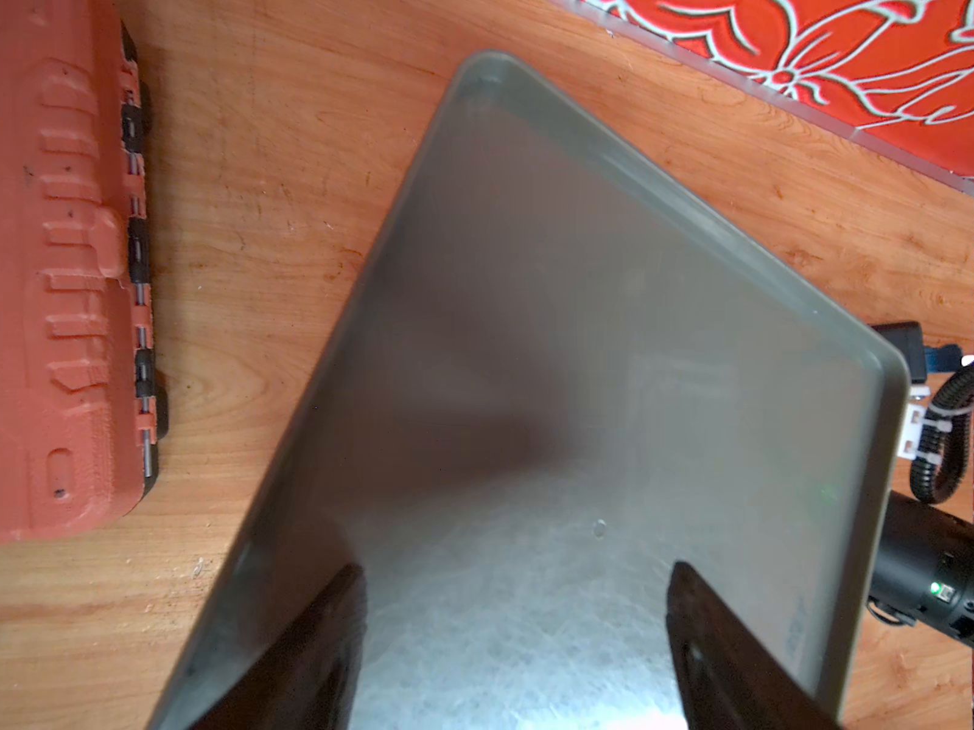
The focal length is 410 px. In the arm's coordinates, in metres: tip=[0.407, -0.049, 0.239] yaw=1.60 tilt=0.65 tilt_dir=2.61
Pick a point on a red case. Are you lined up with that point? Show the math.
Red case: at (41, 427)
Going straight down, the gripper lands at: (495, 561)
Offset right in the image ~ -0.170 m
Offset up in the image ~ 0.027 m
Image right, in the arm's axes = (cos(yaw), sin(yaw)) = (cos(1.60), sin(1.60)) = (-0.029, 1.000)
Image up, in the arm's axes = (-sin(yaw), cos(yaw)) = (-1.000, -0.029)
Move = offset right * image right + offset up * image up = -0.170 * (-0.029, 1.000) + 0.027 * (-1.000, -0.029) = (-0.022, -0.171) m
Target = tip + move = (0.407, -0.049) + (-0.022, -0.171) = (0.385, -0.220) m
Length of the move = sqrt((-0.022)**2 + (-0.171)**2) = 0.172 m
Lined up (within 0.02 m)? 0.172 >= 0.02, so no
